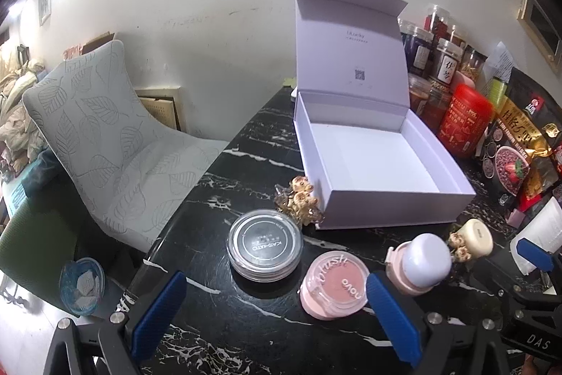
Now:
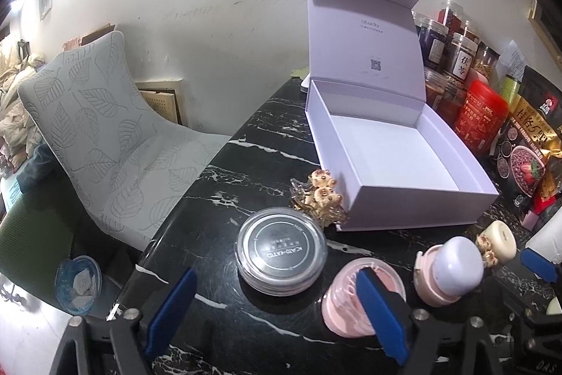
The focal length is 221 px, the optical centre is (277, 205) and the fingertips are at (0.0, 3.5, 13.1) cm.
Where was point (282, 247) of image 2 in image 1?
[265, 242]
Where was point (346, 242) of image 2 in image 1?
[324, 238]
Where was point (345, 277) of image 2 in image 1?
[317, 267]
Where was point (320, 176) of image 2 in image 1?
[299, 182]
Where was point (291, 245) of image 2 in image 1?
[273, 240]
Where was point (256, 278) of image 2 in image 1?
[244, 268]
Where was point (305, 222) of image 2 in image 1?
[285, 222]
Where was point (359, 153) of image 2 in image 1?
[341, 159]
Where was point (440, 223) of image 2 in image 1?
[417, 222]
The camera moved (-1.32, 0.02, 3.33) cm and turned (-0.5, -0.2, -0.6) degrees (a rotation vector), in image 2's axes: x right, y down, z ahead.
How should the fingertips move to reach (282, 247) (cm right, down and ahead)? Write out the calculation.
In image 1: (265, 242)
Lens distortion: small
Corrected for the turn = (265, 242) rotated by (0.5, 0.2, 0.6) degrees = (265, 240)
Parallax in x = 265 - 282 = -17 px
Pixels from centre = 265 - 277 = -12 px
Depth = (focal length * move right - pixels from centre * move ahead) / parallax = (221 * (-1.32) - (-12) * 3.33) / (-17) = (-291.72 - (-39.96)) / (-17) = -251.76 / (-17) = 14.8 cm
Right of the camera = (x - centre x) * depth / focal length = (282 - 277) * 14.8 / 221 = 0.3 cm
Down from the camera = (y - centre y) * depth / focal length = (247 - 205) * 14.8 / 221 = 2.8 cm
Offset = (right, down, depth) - fingertips = (0.3, 2.8, 14.8) - (0.0, 3.5, 13.1) = (0.3, -0.7, 1.7) cm
Between the fingers? no
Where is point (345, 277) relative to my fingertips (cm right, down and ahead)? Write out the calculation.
In image 1: (317, 267)
Lens distortion: too large to triangulate
Depth ≈ 13.6 cm
Right of the camera ≈ 4.5 cm
Down from the camera ≈ 4.7 cm
Offset = (right, down, depth) - fingertips = (4.5, 4.7, 13.6) - (0.0, 3.5, 13.1) = (4.5, 1.2, 0.5) cm
Between the fingers? maybe
